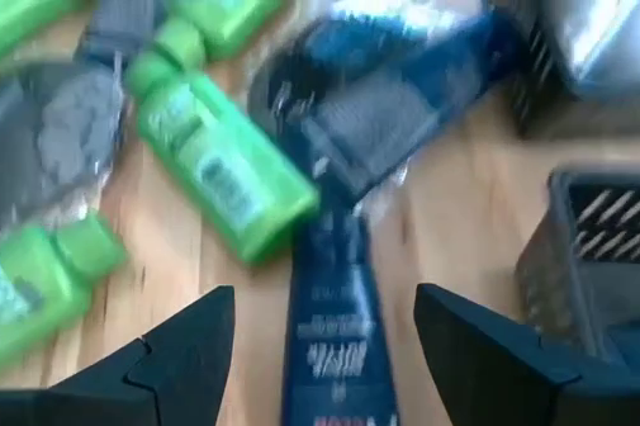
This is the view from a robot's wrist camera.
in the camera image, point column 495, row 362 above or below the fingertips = below
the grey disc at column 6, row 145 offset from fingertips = left by 0.133 meters; up by 0.028 meters; forward by 0.080 meters
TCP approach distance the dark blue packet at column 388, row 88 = 0.077 meters
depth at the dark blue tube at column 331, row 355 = 0.133 meters
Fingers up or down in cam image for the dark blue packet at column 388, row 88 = up
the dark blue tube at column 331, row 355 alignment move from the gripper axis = right by 0.002 meters; down by 0.029 meters
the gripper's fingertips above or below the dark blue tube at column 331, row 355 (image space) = above
